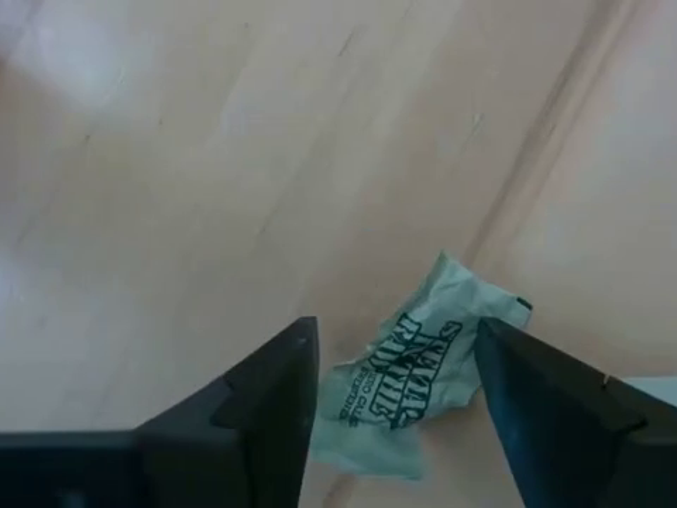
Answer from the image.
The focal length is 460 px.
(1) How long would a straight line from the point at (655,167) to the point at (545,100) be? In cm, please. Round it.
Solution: 3 centimetres
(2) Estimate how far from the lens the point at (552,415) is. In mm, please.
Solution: 72 millimetres
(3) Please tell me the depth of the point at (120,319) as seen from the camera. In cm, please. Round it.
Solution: 12 centimetres
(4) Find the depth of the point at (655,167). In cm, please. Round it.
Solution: 10 centimetres
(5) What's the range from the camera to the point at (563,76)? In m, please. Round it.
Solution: 0.11 metres
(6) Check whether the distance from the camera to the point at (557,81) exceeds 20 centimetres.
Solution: nope
